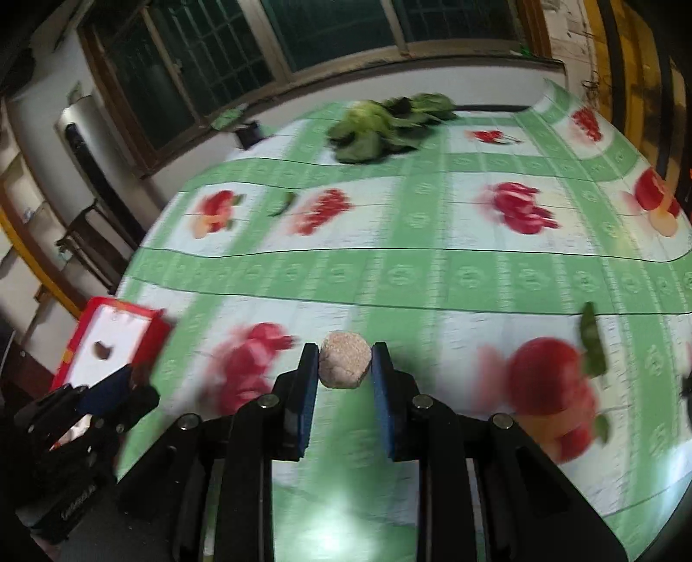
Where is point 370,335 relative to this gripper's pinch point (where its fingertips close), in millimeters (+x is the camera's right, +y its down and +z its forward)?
(16, -4, 41)

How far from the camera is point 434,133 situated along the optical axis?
14.32 inches

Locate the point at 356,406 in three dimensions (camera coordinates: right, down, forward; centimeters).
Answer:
(0.7, 6.9, 14.2)

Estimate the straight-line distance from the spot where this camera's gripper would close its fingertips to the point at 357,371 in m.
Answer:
0.018

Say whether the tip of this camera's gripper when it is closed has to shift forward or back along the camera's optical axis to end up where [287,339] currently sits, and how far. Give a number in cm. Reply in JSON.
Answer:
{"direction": "forward", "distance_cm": 6.0}

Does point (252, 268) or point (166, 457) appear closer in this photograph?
point (166, 457)

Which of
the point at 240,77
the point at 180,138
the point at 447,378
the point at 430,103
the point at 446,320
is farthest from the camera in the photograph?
the point at 180,138

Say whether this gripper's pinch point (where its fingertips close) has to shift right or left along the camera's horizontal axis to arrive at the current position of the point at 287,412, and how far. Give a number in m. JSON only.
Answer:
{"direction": "left", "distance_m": 0.018}

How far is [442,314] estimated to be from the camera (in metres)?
0.163

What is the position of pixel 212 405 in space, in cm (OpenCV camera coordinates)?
(-9.8, 9.0, 16.8)

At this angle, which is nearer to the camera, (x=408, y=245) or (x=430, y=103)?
(x=408, y=245)

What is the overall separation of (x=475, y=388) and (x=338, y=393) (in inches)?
3.13

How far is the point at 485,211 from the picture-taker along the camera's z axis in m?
0.210

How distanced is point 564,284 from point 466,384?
10.4 centimetres

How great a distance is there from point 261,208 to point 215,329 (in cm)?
19.2

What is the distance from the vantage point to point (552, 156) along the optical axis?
0.240 meters

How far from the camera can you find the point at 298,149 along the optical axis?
390 millimetres

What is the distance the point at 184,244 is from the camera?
0.333m

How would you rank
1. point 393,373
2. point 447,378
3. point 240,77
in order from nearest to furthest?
point 393,373
point 447,378
point 240,77

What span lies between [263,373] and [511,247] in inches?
8.19

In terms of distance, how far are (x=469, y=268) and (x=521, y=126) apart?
1.185ft

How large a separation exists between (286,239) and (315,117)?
310mm

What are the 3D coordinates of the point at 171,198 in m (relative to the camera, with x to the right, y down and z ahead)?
(-1.292, -0.657, 1.633)

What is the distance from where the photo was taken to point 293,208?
0.319 metres

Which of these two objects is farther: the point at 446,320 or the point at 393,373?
the point at 446,320

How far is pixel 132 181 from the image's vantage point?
130.6 cm

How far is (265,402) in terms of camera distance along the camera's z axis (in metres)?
0.077
